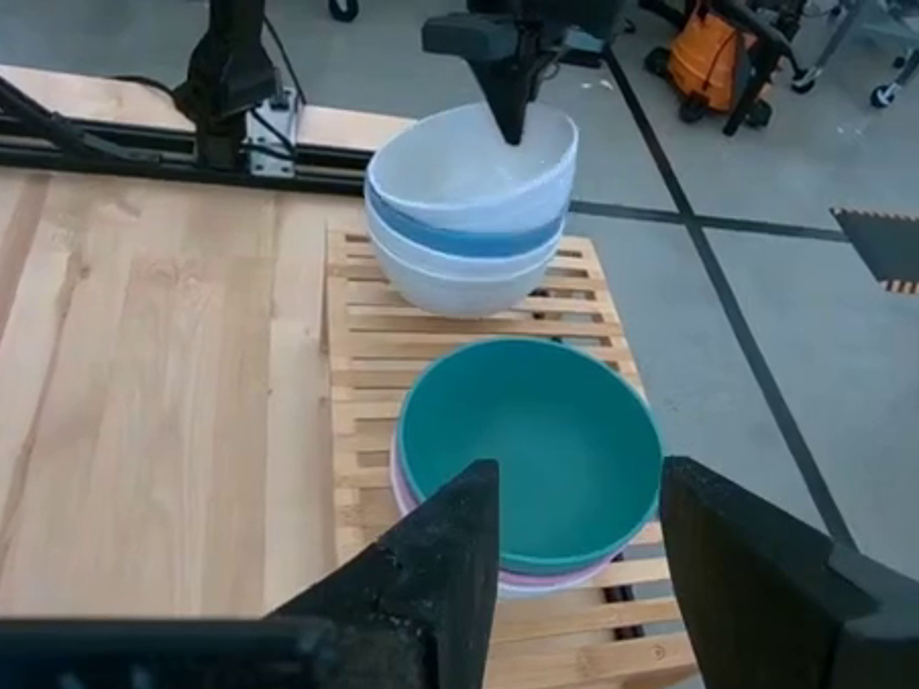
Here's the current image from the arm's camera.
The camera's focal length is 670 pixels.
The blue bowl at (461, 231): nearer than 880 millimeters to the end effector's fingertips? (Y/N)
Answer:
Y
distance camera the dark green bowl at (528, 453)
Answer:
406 millimeters
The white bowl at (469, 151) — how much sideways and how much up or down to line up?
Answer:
left by 44 millimeters, up by 37 millimeters
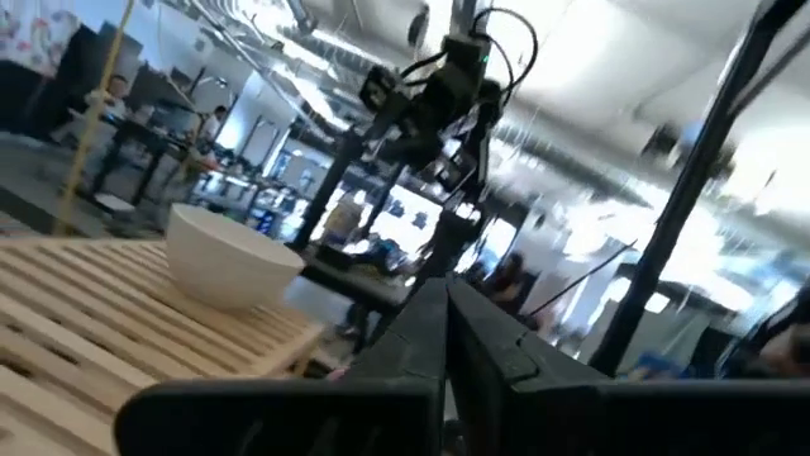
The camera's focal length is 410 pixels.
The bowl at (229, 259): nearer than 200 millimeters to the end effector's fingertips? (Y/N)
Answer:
N
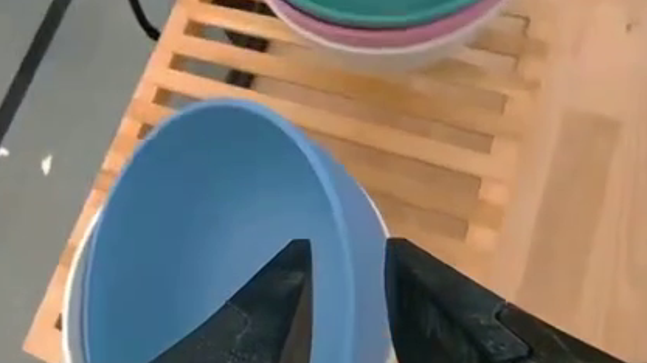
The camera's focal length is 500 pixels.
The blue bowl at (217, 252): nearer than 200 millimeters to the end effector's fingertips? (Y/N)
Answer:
Y
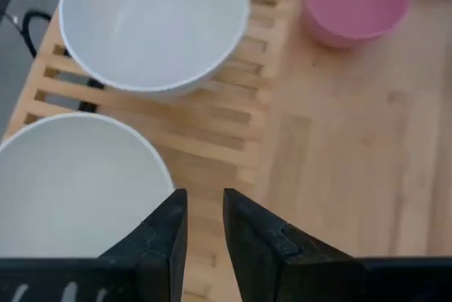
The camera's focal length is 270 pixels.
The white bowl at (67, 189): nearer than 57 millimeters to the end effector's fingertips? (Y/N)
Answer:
N
